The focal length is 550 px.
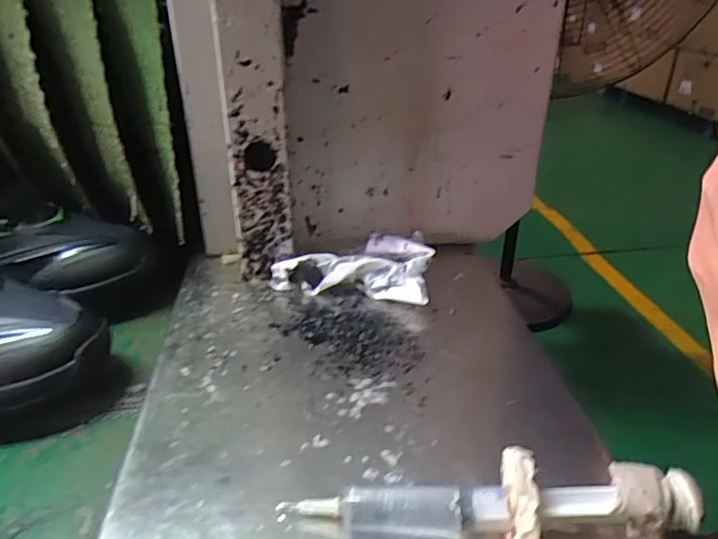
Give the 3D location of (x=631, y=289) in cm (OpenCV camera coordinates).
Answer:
(98.2, 7.1, 198.4)

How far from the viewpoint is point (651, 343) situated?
162.3 centimetres

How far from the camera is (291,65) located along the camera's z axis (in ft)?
1.24

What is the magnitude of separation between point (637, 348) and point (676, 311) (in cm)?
61.7

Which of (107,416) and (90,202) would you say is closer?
(107,416)

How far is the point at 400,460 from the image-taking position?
0.873 ft

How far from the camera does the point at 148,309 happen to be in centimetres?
41.8

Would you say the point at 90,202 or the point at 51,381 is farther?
the point at 90,202

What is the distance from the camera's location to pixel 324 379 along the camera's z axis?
317mm

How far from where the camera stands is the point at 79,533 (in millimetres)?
264

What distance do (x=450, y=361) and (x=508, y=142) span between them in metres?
0.19

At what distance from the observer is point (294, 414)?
291mm

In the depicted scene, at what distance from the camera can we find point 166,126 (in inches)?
15.32

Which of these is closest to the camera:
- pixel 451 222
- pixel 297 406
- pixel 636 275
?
pixel 297 406

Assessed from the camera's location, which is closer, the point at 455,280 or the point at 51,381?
the point at 51,381

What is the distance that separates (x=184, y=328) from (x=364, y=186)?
17.3cm

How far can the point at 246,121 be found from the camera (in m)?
0.35

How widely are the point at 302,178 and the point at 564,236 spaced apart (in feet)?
6.78

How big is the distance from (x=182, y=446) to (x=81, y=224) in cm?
23.2

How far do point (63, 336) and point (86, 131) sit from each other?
0.16 meters

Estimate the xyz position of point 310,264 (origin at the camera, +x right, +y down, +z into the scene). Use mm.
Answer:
(-35, -4, 390)

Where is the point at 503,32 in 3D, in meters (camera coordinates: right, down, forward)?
(0.103, -0.169, 0.391)

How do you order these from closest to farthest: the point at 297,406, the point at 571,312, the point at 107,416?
the point at 297,406, the point at 107,416, the point at 571,312
